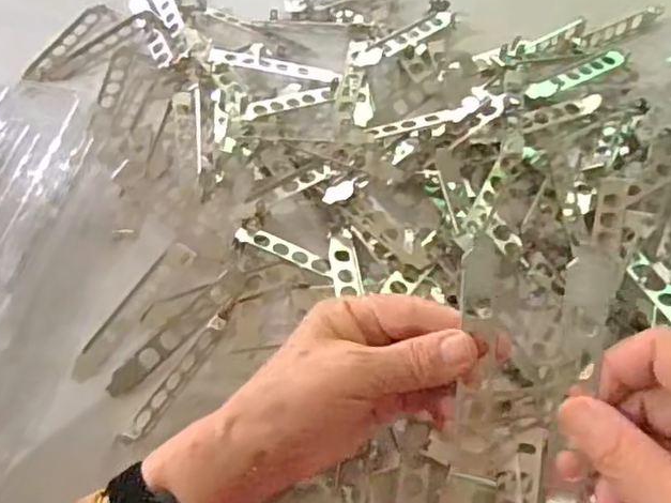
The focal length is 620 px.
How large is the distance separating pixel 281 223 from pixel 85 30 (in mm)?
305

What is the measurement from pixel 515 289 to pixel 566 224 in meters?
0.06

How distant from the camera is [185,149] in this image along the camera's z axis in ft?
1.68

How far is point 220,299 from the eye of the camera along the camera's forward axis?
17.31 inches

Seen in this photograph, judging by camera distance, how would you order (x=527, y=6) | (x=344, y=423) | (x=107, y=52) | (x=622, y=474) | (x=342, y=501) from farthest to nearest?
(x=527, y=6) > (x=107, y=52) > (x=342, y=501) > (x=344, y=423) > (x=622, y=474)

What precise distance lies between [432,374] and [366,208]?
0.633 feet

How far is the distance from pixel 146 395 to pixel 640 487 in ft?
0.95

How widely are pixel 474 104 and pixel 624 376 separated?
30.5 cm

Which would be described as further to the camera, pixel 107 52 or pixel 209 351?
pixel 107 52

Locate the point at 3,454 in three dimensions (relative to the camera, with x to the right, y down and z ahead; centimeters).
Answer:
(-21.3, 13.0, 38.0)

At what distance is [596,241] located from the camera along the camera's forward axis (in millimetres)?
468

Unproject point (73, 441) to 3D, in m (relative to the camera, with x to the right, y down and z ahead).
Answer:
(-0.172, 0.124, 0.392)

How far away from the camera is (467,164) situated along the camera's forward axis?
510 mm

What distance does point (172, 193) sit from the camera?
0.49 meters

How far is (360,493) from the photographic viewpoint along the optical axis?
1.236 feet

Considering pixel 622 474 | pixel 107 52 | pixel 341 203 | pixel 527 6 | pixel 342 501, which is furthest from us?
pixel 527 6

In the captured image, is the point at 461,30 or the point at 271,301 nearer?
the point at 271,301

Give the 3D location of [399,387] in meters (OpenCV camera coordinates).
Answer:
(0.031, 0.067, 0.309)

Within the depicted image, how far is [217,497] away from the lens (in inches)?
11.75

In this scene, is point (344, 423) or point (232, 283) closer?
point (344, 423)

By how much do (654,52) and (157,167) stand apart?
48.2 cm

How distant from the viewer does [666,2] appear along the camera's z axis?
2.134ft

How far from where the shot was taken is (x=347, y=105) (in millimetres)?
530
